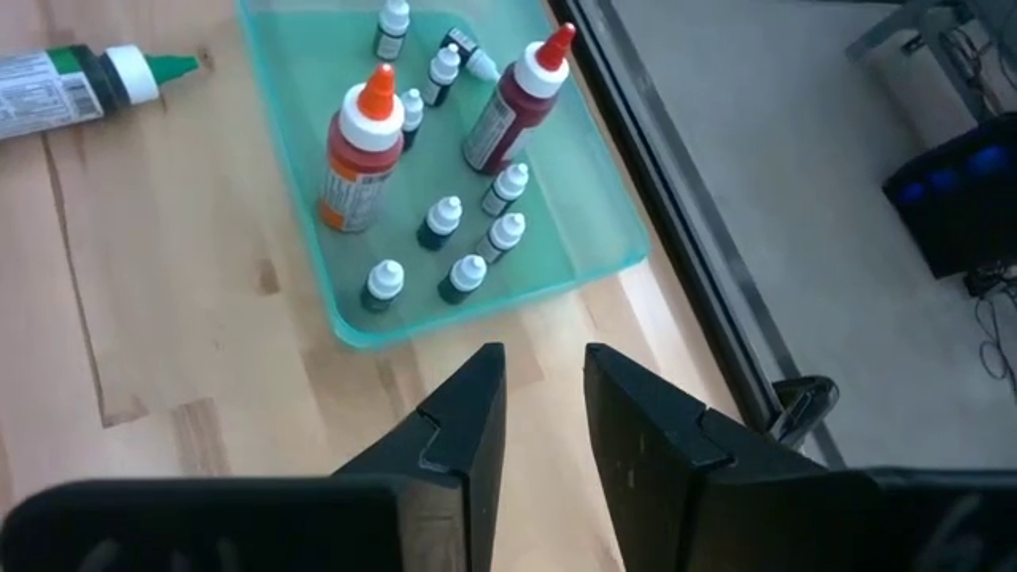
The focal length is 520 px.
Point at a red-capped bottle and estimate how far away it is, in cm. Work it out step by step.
Pixel: (525, 97)
Edges: (498, 82), (549, 112)
Size in pixels = √((549 − 498)² + (112 − 82)²) = 59 px
Actual size ≈ 3.4 cm
Distance from the camera = focal length × actual size ÷ size in pixels = 520 × 3.4 ÷ 59 = 30.0 cm
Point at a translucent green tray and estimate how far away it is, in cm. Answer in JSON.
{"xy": [309, 37], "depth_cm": 34.2}
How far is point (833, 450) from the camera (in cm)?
158.9
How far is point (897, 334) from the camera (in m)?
1.91
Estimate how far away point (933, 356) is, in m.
1.95
